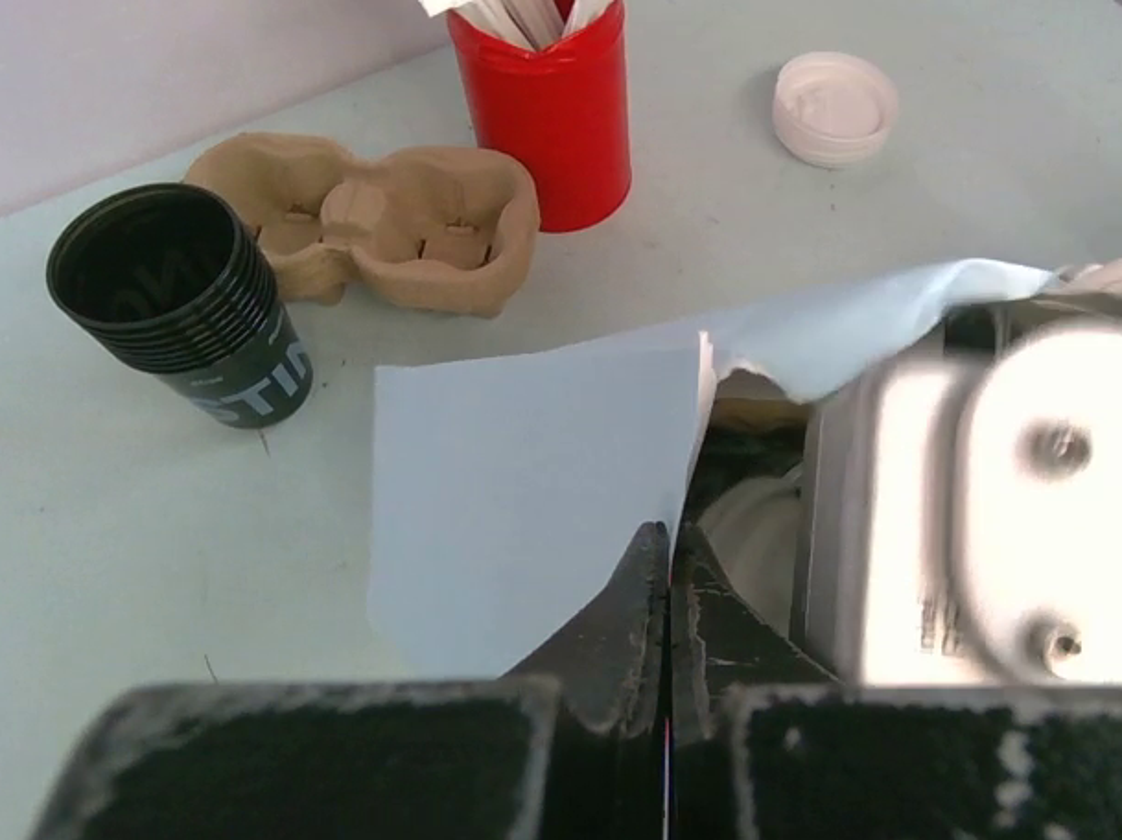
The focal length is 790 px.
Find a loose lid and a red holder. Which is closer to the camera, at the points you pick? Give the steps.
Loose lid: pixel (835, 105), depth ≈ 59.1 cm
Red holder: pixel (549, 102), depth ≈ 46.2 cm
Depths: 46.2 < 59.1
Closer: red holder
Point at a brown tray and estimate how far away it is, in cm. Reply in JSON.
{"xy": [395, 210], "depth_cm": 49.2}
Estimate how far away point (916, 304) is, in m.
0.147
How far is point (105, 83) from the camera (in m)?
0.522
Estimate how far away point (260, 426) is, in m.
0.478
